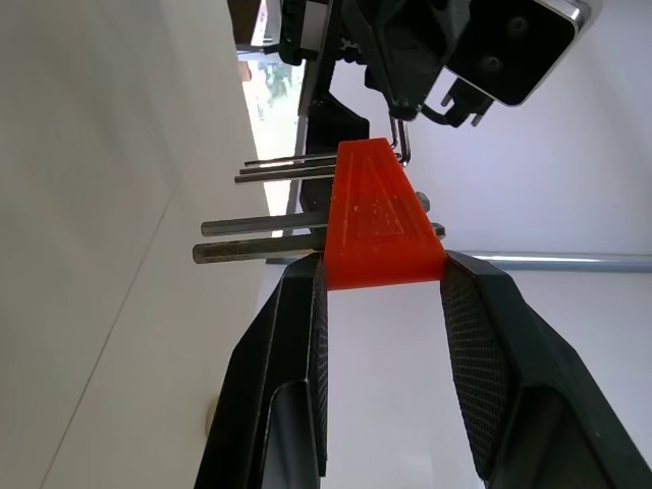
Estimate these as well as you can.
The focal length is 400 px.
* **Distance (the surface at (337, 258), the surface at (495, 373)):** 0.045 metres
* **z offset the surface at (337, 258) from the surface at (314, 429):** 0.032 metres
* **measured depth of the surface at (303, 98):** 0.168 metres
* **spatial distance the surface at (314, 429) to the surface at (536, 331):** 0.040 metres
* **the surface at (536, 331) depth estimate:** 0.067 metres
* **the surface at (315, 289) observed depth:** 0.081 metres
